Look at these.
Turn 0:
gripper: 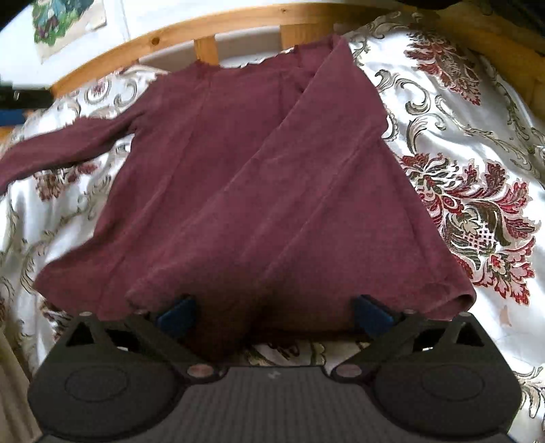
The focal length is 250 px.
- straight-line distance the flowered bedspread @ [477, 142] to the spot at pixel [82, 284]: 419 mm.
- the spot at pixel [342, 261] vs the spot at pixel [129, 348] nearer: The spot at pixel [129, 348].
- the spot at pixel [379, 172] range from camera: 232 mm.
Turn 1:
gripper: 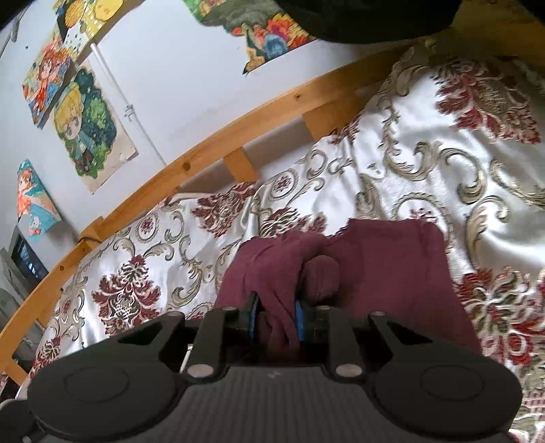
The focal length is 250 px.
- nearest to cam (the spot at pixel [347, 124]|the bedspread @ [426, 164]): The bedspread @ [426, 164].
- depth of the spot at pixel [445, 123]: 228 mm.
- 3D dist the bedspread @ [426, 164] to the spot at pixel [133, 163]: 697 mm.
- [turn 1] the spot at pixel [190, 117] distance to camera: 548 mm.
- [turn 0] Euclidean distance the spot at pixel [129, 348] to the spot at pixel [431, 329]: 109 mm.
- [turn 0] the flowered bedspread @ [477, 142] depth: 204 mm.
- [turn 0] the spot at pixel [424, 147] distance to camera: 244 mm.
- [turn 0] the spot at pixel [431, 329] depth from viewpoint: 73 mm.
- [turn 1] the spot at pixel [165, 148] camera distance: 591 mm.
